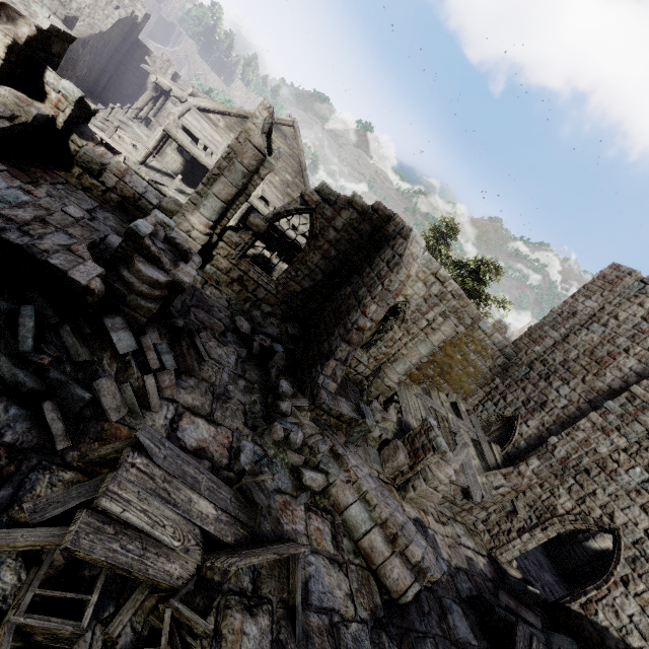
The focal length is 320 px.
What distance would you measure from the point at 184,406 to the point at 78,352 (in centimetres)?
214

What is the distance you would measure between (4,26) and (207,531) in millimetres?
11281

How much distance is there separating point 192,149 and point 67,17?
475 inches

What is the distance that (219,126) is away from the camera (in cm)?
1644

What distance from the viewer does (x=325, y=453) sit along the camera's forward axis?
8.15 meters

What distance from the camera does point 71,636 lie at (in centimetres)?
297

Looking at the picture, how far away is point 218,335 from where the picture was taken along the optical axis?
9.23 metres

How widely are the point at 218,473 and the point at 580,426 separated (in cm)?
1339

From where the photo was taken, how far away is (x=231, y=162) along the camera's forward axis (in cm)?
961

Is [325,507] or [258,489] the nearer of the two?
[258,489]

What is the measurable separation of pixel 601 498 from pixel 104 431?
14.8m

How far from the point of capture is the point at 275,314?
11.8m

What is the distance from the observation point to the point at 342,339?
31.7ft

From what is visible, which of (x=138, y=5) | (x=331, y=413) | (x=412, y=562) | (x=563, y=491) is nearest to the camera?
(x=412, y=562)

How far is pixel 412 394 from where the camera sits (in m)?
15.0

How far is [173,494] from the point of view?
171 inches

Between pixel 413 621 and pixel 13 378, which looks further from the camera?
pixel 413 621

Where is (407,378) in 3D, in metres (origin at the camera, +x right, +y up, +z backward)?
(3.93, -2.58, -15.43)

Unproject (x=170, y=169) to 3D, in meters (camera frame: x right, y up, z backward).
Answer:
(-7.80, 7.86, -16.48)

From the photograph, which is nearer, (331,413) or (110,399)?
(110,399)

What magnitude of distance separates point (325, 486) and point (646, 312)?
14899 mm

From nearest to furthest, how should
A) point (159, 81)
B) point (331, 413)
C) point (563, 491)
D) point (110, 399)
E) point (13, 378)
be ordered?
point (13, 378)
point (110, 399)
point (331, 413)
point (563, 491)
point (159, 81)

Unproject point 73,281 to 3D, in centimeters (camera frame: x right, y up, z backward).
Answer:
(-376, 65, -487)
